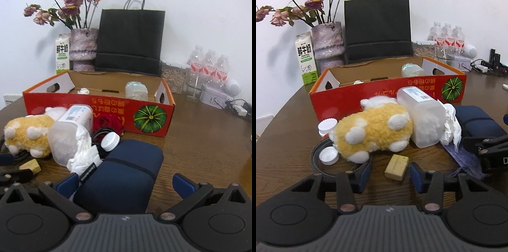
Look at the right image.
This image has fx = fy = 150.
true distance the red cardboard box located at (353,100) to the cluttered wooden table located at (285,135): 17.2 cm
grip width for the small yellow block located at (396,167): 2.3 cm
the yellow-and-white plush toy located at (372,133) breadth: 9.8 cm
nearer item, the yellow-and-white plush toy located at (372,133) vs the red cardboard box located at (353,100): the yellow-and-white plush toy
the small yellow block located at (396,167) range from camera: 16.9 cm
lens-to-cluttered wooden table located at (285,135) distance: 25.3 cm
